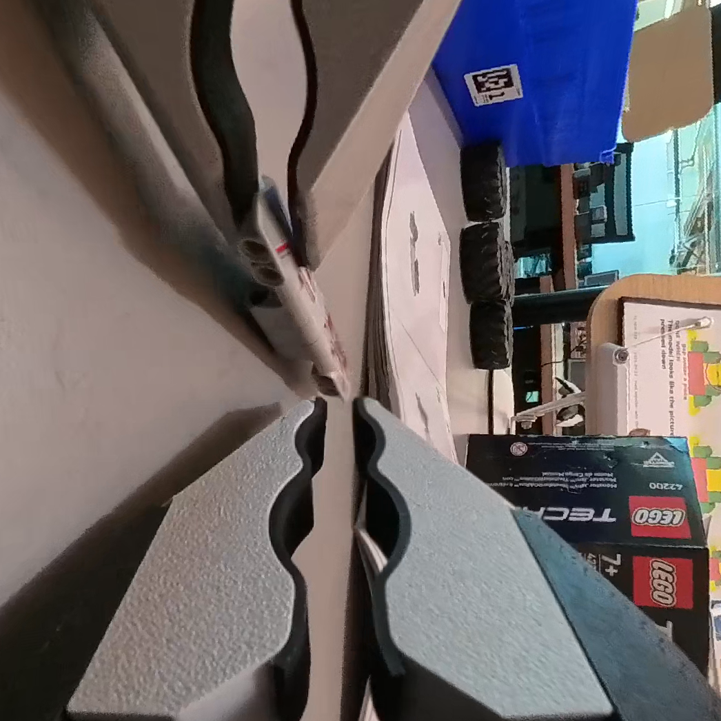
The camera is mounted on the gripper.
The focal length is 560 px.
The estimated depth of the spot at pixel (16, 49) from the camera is 0.09 meters.
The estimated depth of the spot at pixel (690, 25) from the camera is 1.81 meters.
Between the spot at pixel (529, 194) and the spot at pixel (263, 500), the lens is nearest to the spot at pixel (263, 500).
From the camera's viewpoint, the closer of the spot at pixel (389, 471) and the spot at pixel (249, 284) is the spot at pixel (389, 471).
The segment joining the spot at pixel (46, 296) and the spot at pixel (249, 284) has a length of 0.06 meters.
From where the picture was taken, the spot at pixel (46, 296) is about 0.09 meters away.
